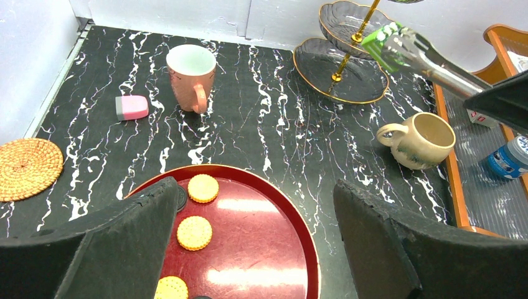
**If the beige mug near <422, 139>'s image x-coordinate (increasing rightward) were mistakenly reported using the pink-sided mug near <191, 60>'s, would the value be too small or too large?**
Too small.

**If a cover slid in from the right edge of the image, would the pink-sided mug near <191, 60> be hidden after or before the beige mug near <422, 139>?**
After.

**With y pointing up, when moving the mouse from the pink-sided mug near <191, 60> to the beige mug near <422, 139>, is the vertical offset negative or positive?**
Negative.

